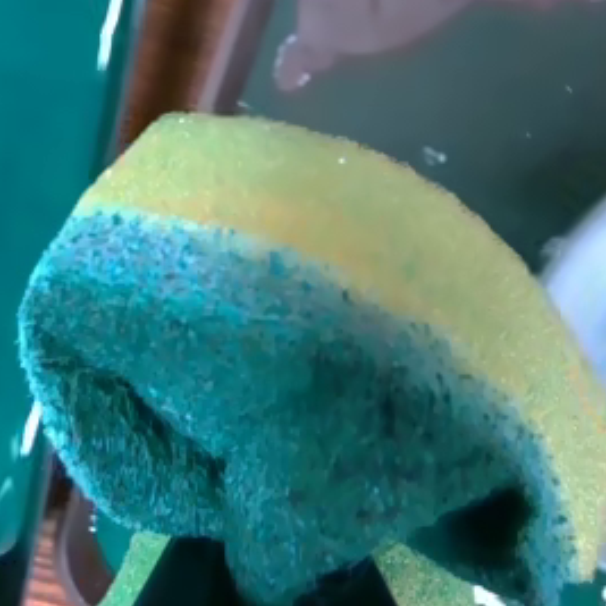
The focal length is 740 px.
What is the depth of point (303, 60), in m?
0.237
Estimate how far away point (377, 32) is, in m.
0.237
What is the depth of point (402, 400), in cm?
6.7
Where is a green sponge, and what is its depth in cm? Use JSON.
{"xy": [318, 393], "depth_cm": 6.9}
